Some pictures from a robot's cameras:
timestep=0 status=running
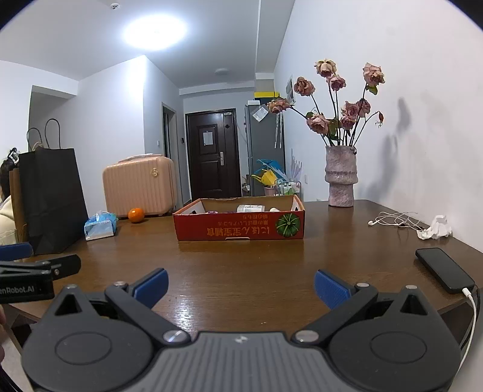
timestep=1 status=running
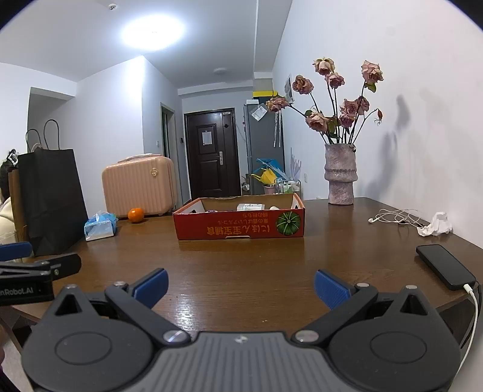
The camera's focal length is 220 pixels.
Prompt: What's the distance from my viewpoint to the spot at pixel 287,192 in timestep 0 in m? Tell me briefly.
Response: 2.28m from the camera.

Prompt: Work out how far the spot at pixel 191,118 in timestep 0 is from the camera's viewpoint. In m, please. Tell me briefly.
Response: Somewhere near 4.86m.

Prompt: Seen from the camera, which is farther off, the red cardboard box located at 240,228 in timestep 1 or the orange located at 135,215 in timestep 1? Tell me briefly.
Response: That would be the orange.

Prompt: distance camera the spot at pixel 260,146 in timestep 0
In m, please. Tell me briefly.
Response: It's about 3.32m away.

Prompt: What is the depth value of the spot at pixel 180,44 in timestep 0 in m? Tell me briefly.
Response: Estimated at 2.42m.

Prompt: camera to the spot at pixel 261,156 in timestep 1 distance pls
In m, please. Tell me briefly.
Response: Approximately 3.35m.

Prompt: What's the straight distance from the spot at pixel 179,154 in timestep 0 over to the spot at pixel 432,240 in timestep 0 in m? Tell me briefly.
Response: approx 4.78m

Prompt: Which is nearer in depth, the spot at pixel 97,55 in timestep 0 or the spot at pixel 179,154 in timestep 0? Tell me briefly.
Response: The closer one is the spot at pixel 97,55 in timestep 0.

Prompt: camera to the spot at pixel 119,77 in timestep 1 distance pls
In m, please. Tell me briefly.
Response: The depth is 2.55m.

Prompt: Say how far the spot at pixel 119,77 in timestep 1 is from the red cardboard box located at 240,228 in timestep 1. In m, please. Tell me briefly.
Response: 3.49m

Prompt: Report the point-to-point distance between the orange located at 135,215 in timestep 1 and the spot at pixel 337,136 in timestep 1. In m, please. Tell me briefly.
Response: Roughly 0.83m.

